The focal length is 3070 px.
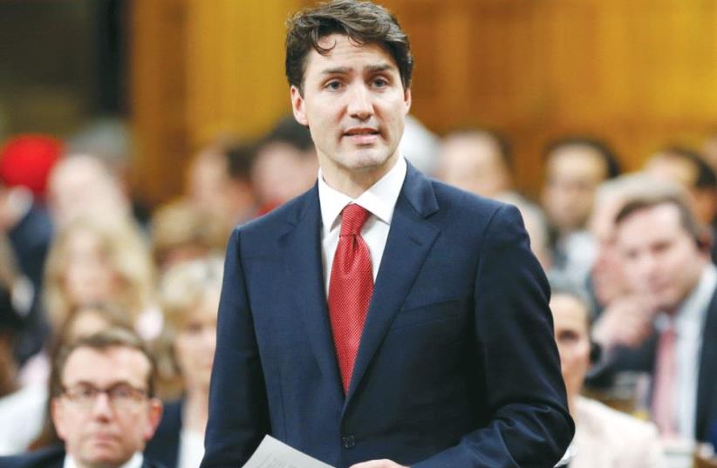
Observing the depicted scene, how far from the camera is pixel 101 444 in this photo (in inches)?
309

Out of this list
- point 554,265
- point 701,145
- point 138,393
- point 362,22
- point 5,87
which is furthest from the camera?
point 5,87

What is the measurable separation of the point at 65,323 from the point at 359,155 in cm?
538

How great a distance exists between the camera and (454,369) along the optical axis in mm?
5258

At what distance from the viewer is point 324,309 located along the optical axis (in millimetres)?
5355

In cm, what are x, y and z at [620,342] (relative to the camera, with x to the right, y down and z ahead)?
(94, 39, 1098)

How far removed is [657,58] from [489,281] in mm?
15466

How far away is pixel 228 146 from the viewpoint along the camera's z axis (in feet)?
56.2

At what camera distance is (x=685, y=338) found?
35.3ft

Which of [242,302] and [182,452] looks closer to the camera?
[242,302]

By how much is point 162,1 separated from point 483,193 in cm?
855

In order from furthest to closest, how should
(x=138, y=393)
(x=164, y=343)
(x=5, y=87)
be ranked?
(x=5, y=87)
(x=164, y=343)
(x=138, y=393)

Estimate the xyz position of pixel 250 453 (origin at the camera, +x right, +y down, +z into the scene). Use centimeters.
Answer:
(-19, 39, 552)

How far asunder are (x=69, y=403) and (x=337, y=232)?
109 inches

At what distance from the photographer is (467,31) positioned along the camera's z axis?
21.7 m

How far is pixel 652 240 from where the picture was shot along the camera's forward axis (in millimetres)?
10922

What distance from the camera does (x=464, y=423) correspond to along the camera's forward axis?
5.31 metres

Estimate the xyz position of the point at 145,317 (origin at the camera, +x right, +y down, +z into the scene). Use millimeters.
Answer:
(-886, 348, 12766)

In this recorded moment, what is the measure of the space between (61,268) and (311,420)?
26.7ft

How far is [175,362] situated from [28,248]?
6.83 meters

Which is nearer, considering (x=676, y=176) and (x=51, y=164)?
(x=676, y=176)

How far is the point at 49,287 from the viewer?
44.2 ft

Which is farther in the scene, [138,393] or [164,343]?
[164,343]
